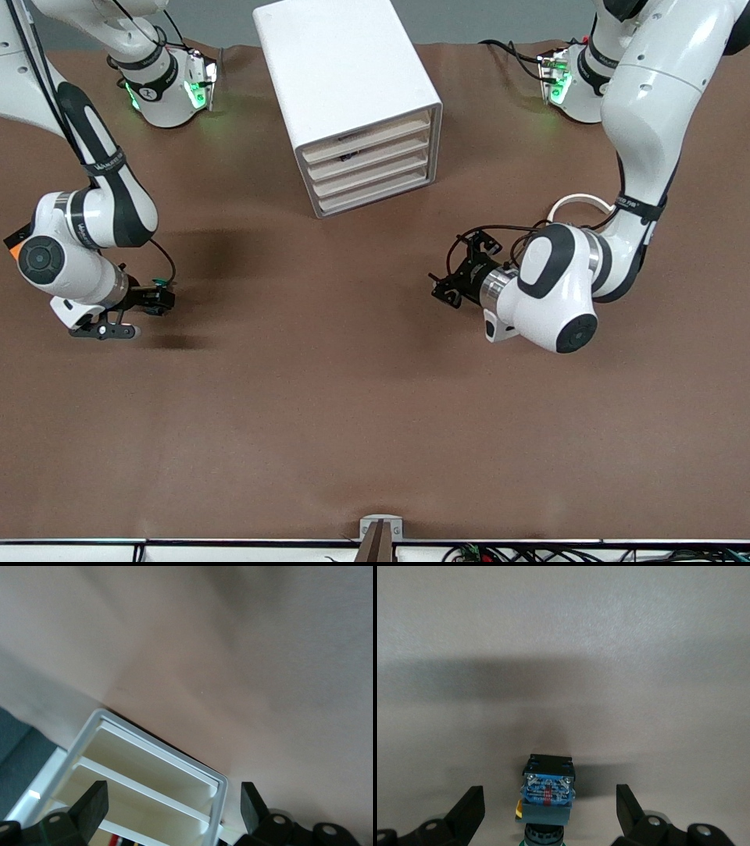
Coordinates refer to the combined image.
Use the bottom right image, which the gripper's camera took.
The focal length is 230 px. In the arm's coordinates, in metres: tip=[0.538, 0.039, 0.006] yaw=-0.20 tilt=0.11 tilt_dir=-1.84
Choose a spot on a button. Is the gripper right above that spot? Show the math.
Button: at (547, 795)
Spot straight below the gripper: (550, 789)
Error right in the image ≈ 0.000 m
Error up in the image ≈ 0.011 m, after correcting for the viewing angle (in raw pixels, the point is below the landing spot)
Image right, in the arm's axes = (cos(yaw), sin(yaw)) = (cos(-0.20), sin(-0.20)) = (0.980, -0.199)
Image up, in the arm's axes = (-sin(yaw), cos(yaw)) = (0.199, 0.980)
Move = error right × image right + error up × image up = 0.000 × (0.980, -0.199) + 0.011 × (0.199, 0.980) = (0.002, 0.011) m
Goal = tip + move = (0.538, 0.039) + (0.002, 0.011) = (0.540, 0.050) m
Length of the move = √(0.002² + 0.011²) = 0.011 m
Lined up (within 0.02 m)? 0.011 < 0.02, so yes
